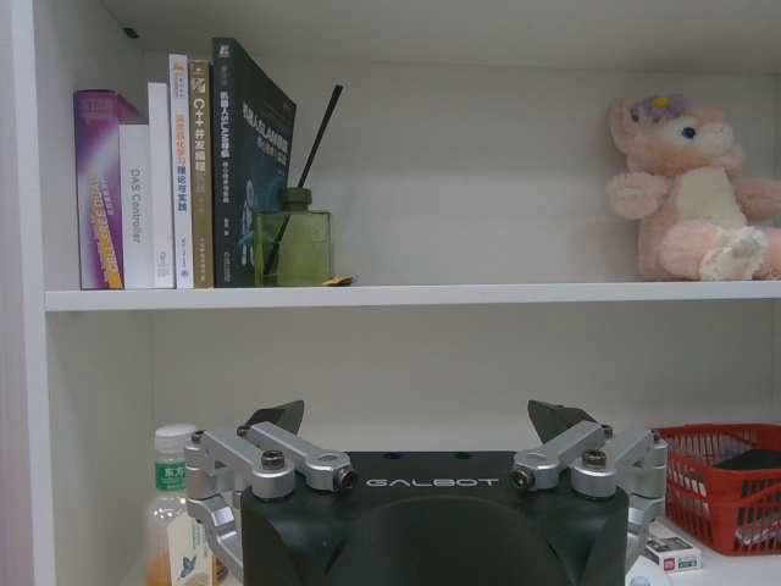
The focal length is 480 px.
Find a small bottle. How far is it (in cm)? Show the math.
Position in the image: (294, 235)
Opposite edges: (255, 238), (330, 236)
Size in pixels = √((330 − 255)² + (238 − 236)²) = 75 px
True size ≈ 8.7 cm
Depth = focal length × true size ÷ size in pixels = 480 × 8.7 ÷ 75 = 55.7 cm
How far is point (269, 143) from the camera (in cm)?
60.2
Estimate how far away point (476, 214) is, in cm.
71.3
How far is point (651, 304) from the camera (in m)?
0.75
